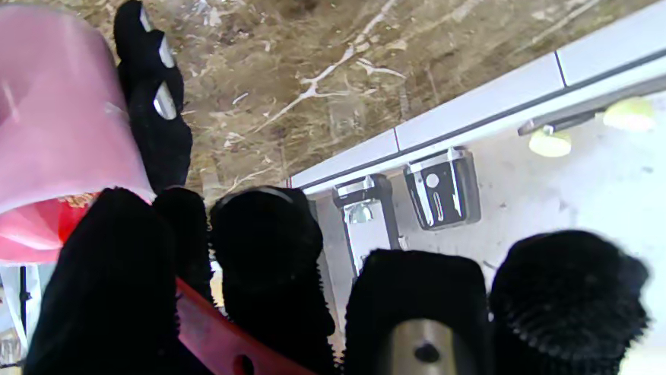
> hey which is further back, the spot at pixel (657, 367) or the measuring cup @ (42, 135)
the spot at pixel (657, 367)
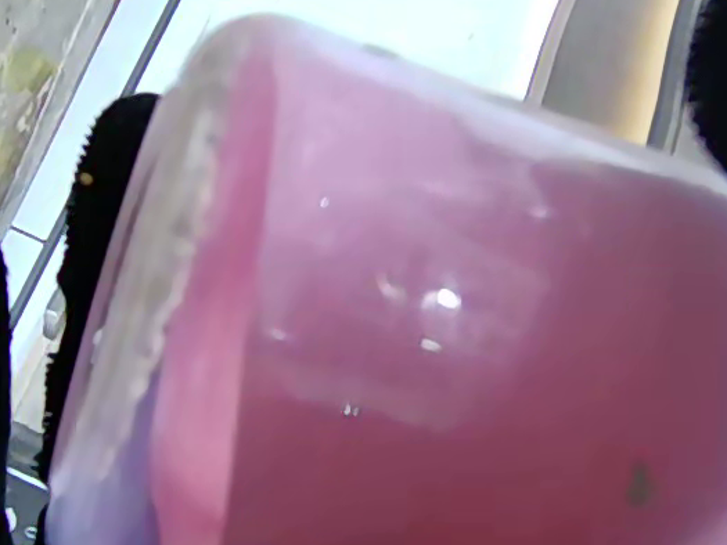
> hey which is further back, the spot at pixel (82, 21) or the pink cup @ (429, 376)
the spot at pixel (82, 21)
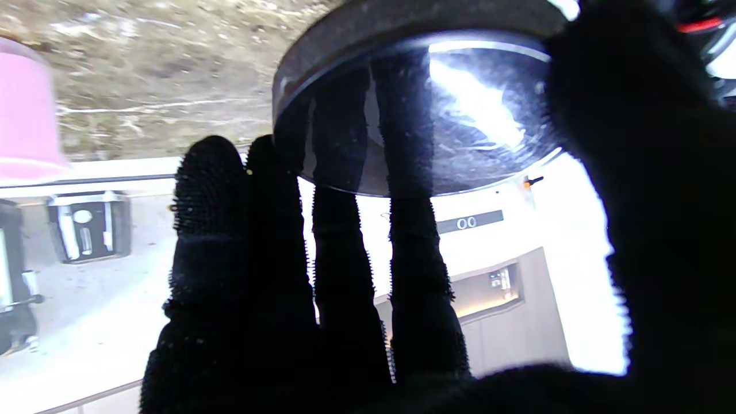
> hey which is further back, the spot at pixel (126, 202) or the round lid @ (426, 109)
the spot at pixel (126, 202)
